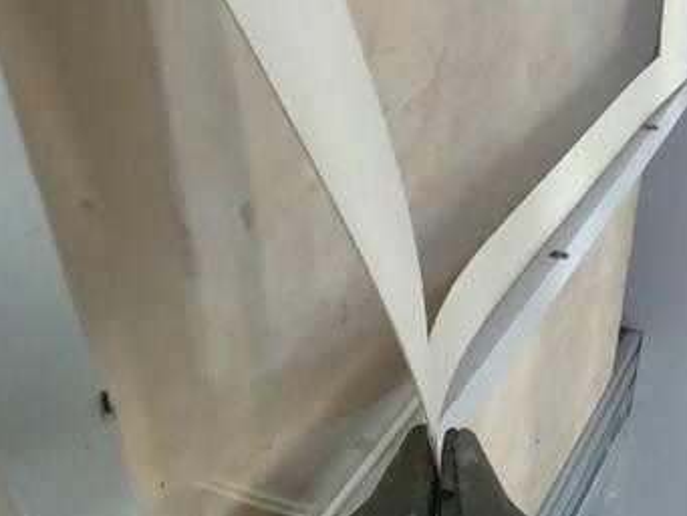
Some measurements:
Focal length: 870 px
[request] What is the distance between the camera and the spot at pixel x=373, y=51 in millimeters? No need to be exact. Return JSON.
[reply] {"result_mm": 219}
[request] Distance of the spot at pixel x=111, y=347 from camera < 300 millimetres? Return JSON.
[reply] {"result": true}
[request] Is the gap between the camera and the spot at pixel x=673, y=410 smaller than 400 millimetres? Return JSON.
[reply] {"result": false}
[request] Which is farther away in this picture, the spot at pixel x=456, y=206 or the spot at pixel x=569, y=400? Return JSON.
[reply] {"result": "spot at pixel x=569, y=400"}
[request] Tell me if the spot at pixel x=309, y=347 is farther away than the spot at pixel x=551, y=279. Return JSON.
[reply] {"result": false}
